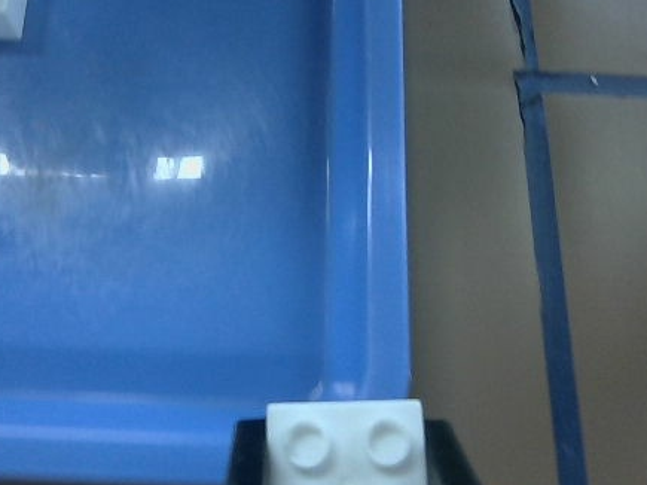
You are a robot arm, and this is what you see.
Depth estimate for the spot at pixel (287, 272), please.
Roughly 25.8 cm from the viewpoint.
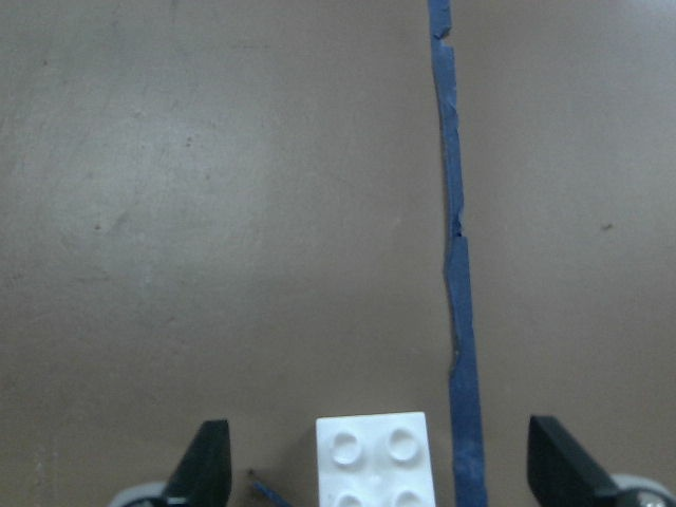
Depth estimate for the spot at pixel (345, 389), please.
Roughly 16.5 cm from the viewpoint.
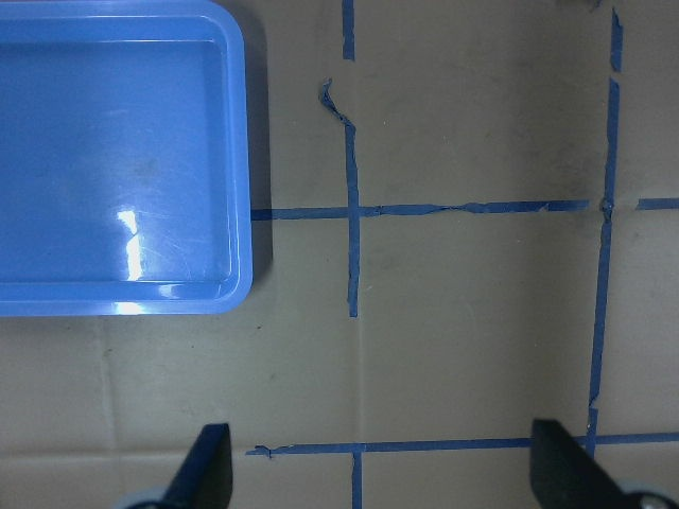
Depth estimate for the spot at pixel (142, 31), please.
Roughly 42.3 cm from the viewpoint.
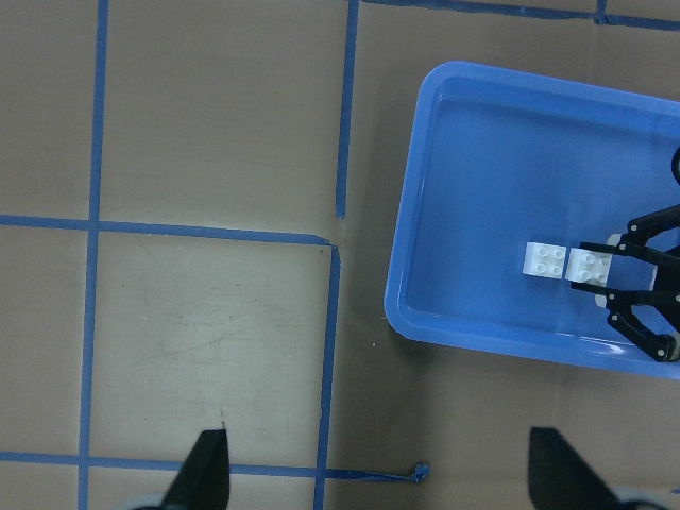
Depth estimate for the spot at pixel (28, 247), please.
Roughly 48.6 cm from the viewpoint.
